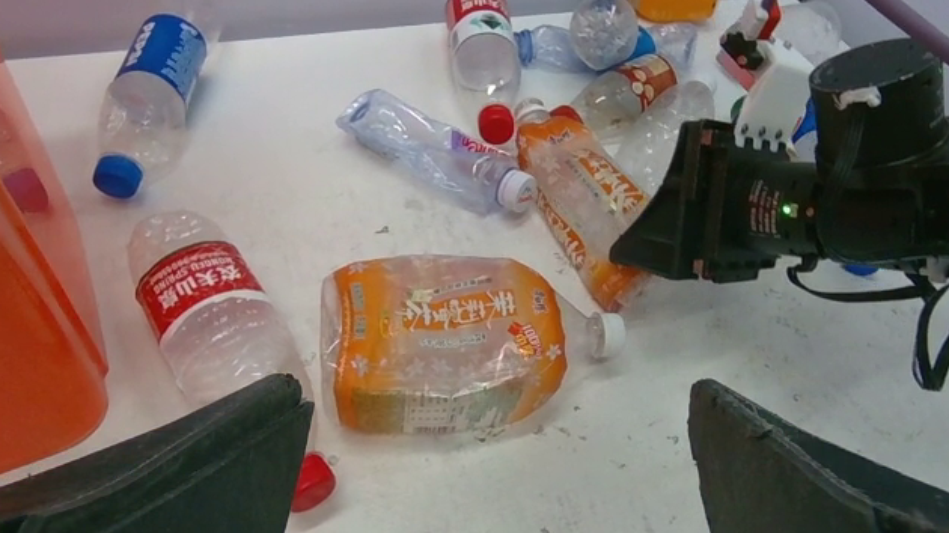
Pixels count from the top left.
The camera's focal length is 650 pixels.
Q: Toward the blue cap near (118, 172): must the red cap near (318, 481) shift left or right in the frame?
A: Left
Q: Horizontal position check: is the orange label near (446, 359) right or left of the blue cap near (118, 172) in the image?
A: Right
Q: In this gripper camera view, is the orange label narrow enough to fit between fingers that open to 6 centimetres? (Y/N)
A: N
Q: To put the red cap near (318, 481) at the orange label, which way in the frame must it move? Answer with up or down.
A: Up
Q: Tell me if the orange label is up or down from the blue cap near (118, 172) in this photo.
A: Down
